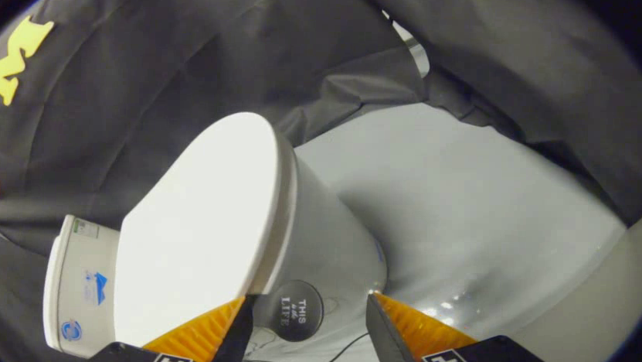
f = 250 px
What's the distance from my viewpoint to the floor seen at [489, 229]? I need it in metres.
~0.406 m

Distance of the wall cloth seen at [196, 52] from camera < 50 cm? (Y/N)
N

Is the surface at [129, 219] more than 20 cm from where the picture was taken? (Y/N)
Y

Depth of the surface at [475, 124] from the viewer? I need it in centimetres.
~53.2 cm

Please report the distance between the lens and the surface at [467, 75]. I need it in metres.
~0.414 m

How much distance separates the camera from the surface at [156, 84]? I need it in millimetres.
~619 mm

